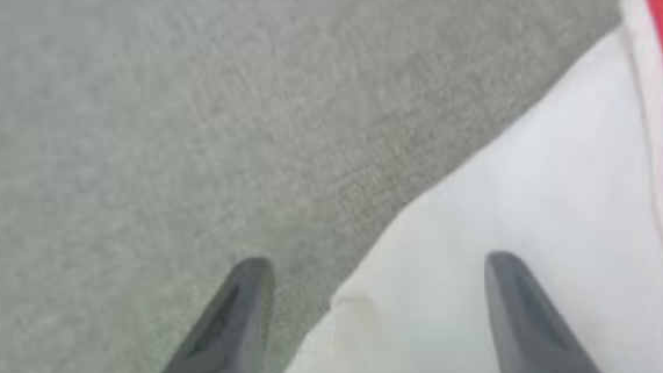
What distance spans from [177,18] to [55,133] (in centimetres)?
4.8

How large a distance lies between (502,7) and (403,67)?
0.102 ft

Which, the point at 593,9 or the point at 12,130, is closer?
the point at 593,9

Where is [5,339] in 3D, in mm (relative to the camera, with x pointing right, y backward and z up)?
(-87, -160, -41)

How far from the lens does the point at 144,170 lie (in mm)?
163

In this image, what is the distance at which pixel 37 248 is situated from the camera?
165 millimetres

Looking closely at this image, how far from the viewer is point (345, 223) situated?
0.14 meters

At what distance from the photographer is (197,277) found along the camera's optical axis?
150 mm

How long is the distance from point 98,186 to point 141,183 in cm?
1.3

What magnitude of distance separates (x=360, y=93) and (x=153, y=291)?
7.5 centimetres

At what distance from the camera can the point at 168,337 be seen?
0.15 metres

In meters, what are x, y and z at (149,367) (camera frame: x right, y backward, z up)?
(-0.046, -0.146, -0.046)

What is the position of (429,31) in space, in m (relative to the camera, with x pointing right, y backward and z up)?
(0.027, -0.154, 0.042)

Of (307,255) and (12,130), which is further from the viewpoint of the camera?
(12,130)

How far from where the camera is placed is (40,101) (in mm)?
181

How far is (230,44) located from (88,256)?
70 millimetres

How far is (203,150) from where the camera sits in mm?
160

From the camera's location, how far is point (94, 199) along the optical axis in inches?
6.50

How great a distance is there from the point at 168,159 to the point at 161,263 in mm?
29

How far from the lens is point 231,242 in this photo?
15.0cm

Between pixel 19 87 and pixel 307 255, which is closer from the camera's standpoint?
pixel 307 255
